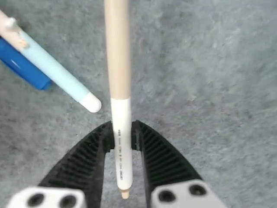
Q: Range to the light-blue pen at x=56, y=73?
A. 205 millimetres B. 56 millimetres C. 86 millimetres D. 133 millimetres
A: D
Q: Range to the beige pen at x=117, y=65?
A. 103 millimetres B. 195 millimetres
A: A
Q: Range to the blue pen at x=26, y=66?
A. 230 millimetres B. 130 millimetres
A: B
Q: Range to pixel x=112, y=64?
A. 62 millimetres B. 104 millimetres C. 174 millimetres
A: B
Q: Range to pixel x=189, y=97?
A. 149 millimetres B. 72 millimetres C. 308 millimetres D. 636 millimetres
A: A
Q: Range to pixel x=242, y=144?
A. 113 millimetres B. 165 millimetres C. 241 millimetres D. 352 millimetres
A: B
